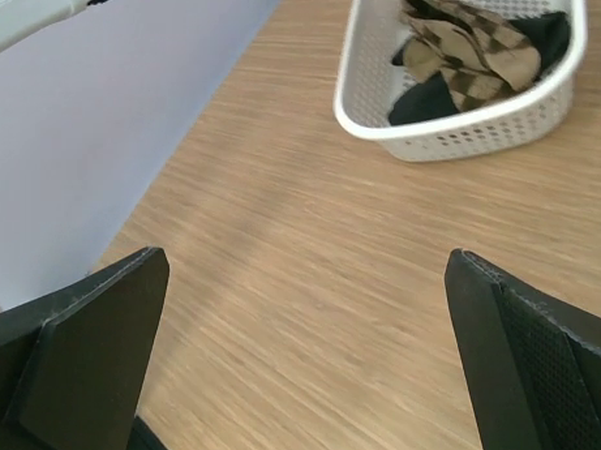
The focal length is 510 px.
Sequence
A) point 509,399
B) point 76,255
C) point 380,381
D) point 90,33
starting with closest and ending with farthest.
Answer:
point 509,399, point 380,381, point 90,33, point 76,255

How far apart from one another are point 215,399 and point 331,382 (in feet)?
0.45

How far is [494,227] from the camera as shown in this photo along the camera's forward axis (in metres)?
0.46

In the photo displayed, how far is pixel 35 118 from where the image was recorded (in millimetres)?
746

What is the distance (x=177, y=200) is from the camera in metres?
0.76

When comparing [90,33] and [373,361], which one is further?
[90,33]

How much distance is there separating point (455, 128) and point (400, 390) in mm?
228

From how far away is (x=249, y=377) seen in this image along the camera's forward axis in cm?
53.1

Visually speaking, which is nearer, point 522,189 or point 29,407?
point 29,407

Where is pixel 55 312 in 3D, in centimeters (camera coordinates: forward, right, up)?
(9.5, -4.5, -1.6)

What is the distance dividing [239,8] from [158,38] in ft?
0.57

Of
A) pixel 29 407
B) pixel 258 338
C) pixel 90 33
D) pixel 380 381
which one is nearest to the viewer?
pixel 29 407

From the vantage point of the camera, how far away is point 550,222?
0.43m

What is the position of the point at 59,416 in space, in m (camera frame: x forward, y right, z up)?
(0.091, -0.042, -0.033)

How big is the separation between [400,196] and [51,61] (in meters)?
0.55

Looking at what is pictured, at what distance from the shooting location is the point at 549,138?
18.55 inches

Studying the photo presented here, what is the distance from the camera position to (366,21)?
601 mm

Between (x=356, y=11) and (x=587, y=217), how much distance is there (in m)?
0.35

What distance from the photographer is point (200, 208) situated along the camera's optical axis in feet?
2.35

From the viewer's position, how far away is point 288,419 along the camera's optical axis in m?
0.48

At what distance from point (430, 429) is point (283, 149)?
1.305 feet

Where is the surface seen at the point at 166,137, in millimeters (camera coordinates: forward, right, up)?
(894, -235, 153)

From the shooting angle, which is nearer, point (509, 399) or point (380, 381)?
point (509, 399)
